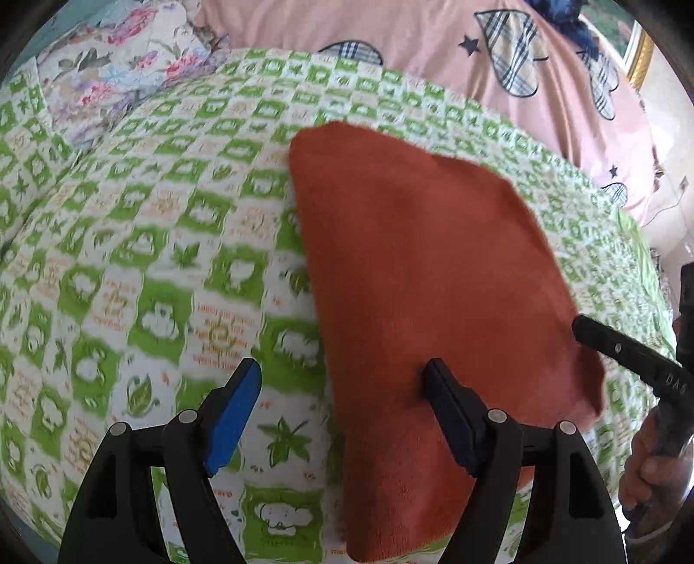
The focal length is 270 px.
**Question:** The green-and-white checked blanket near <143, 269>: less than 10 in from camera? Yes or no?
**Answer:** yes

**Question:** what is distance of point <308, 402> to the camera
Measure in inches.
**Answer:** 5.2 in

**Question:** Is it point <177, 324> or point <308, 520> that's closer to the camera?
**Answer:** point <308, 520>

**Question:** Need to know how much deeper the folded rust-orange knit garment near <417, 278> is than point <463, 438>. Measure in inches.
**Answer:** 2.8 in

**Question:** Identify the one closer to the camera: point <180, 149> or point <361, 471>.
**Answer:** point <361, 471>

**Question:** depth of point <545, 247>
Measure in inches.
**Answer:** 7.7 in

